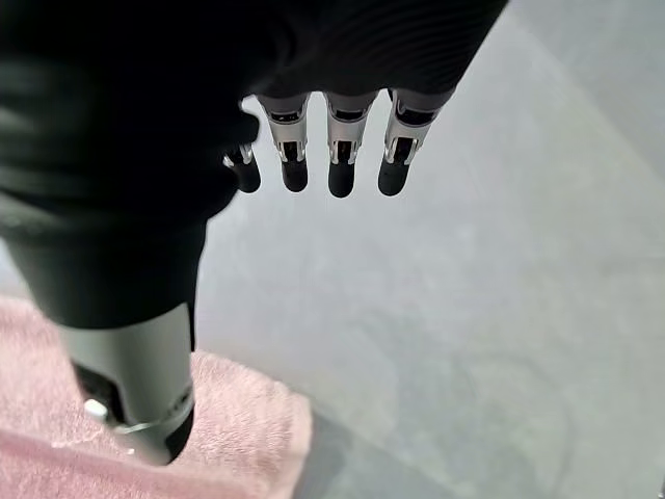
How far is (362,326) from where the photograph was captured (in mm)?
382

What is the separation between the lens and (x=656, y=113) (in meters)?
0.482

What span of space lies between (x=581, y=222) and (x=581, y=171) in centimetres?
7.9

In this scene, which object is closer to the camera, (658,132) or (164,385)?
(164,385)

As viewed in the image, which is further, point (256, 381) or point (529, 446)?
point (529, 446)

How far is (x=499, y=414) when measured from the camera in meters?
0.436

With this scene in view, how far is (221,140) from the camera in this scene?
0.193 feet

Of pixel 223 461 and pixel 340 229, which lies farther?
pixel 340 229

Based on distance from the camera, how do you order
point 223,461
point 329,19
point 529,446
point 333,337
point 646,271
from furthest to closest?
point 646,271 → point 529,446 → point 333,337 → point 223,461 → point 329,19

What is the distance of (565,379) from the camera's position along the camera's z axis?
1.557 feet

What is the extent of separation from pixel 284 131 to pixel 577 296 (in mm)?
536

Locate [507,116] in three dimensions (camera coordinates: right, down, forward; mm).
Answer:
(267, -207, 460)

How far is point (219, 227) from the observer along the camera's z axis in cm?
34.2

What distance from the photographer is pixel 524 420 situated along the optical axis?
448mm

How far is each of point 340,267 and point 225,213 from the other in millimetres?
139

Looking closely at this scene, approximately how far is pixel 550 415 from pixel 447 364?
0.630ft

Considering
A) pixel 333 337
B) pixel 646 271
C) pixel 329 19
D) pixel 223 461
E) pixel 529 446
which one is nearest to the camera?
pixel 329 19

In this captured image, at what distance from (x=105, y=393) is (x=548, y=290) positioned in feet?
1.804

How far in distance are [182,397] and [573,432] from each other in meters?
0.602

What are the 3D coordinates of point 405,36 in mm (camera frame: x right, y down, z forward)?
(20, -51, 73)

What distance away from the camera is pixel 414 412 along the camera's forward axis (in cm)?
39.7

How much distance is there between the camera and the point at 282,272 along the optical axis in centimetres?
35.8

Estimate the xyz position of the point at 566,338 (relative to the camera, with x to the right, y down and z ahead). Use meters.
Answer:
(0.364, 0.107, 0.479)
